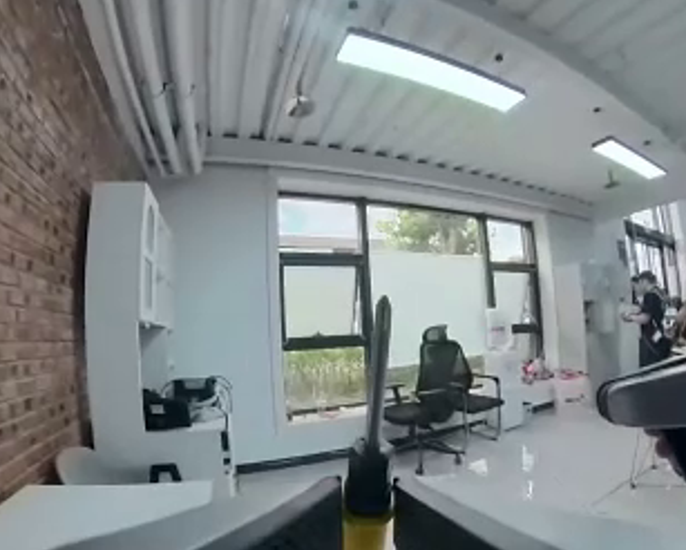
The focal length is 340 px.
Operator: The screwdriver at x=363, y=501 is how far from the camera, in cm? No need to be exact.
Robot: 9
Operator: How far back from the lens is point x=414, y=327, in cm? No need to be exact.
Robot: 338
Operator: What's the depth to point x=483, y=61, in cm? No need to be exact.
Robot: 195
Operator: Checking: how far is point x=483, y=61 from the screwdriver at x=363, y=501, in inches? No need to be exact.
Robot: 101
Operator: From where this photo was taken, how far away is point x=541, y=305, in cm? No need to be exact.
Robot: 402
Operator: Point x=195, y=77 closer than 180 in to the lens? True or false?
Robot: True.
